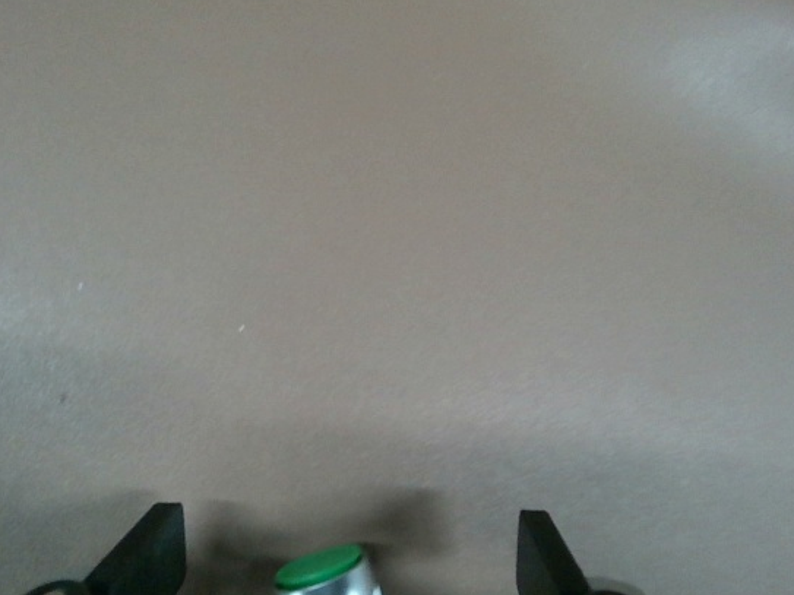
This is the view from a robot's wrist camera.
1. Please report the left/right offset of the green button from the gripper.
left: 0.7 centimeters
